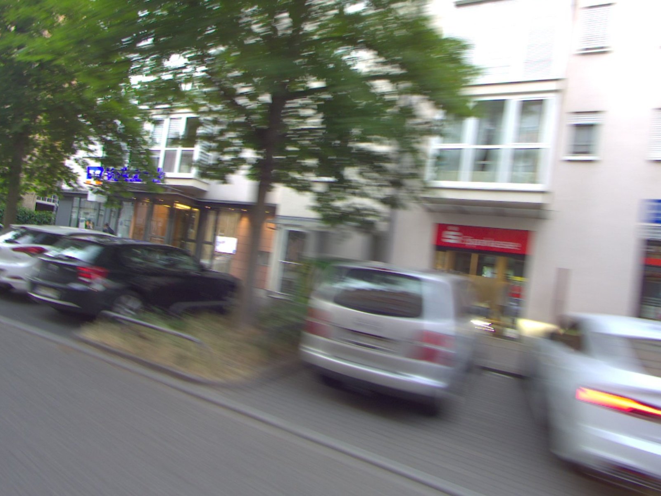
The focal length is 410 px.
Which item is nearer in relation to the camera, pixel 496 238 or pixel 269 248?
pixel 496 238

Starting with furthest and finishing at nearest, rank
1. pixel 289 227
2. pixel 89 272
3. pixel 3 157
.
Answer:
pixel 289 227, pixel 3 157, pixel 89 272

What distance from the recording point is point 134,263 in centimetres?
818

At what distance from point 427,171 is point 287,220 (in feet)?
25.9

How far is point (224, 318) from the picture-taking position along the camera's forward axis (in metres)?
8.15

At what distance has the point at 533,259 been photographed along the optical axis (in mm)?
10991

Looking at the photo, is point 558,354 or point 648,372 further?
point 558,354

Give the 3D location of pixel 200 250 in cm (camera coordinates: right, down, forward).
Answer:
(-519, 11, 1621)

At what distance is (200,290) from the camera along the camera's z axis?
8.12m

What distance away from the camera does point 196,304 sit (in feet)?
26.5

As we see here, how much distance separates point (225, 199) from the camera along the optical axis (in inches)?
628

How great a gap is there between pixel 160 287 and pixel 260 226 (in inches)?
83.1

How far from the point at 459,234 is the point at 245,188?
8.11 m

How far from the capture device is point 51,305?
620 cm

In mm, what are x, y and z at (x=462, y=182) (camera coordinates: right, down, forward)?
(3622, -1722, 11242)

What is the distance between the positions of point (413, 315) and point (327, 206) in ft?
14.6

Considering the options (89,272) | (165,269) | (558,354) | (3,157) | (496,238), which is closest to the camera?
(558,354)

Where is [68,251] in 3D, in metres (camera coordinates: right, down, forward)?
(-4.21, 0.06, 6.51)

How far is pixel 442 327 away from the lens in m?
4.17

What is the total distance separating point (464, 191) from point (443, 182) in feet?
2.06

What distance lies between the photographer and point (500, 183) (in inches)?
428

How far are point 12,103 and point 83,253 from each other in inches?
147

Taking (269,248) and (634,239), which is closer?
(634,239)
